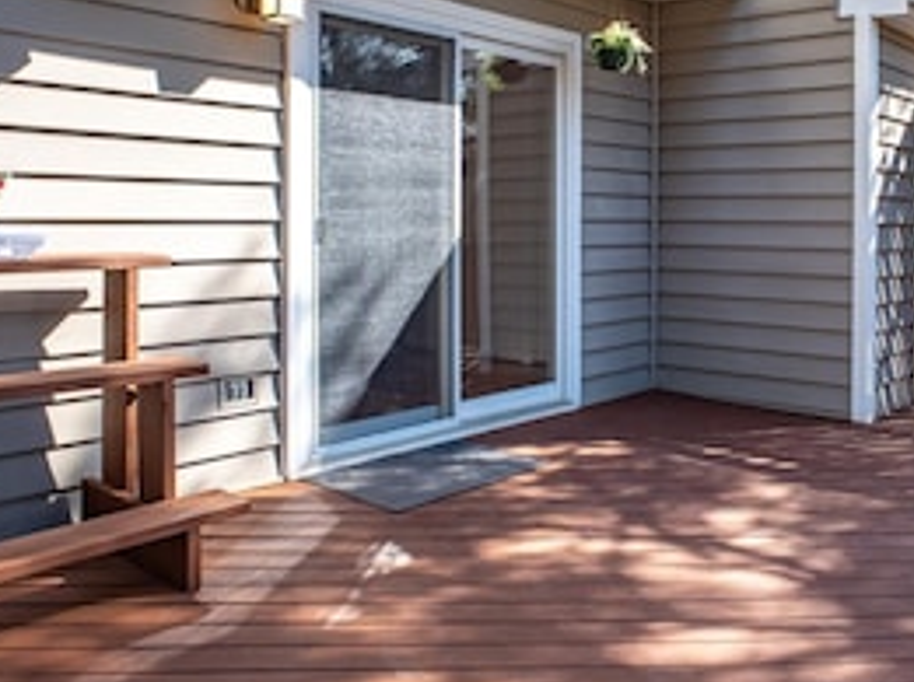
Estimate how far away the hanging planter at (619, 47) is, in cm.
484.0
